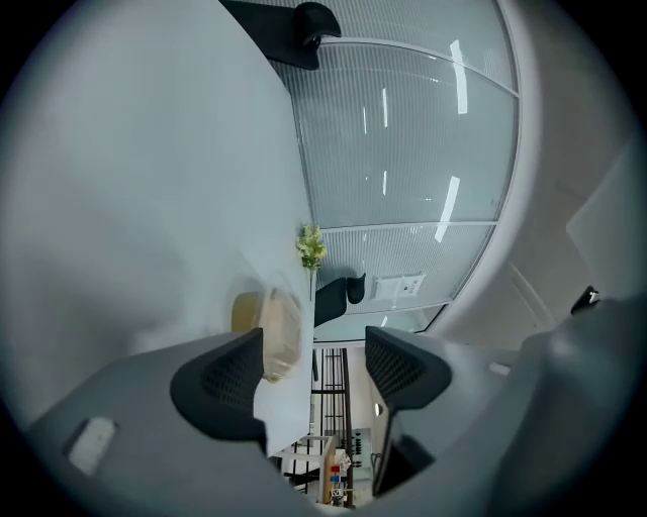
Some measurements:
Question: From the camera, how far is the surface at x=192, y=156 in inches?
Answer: 4.5 inches

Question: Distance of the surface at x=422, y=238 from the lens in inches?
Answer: 40.9 inches

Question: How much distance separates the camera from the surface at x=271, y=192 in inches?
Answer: 13.4 inches

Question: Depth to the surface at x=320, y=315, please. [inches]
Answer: 49.0 inches

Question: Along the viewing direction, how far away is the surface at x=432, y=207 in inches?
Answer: 34.7 inches

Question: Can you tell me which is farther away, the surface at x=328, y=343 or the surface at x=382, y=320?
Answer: the surface at x=328, y=343

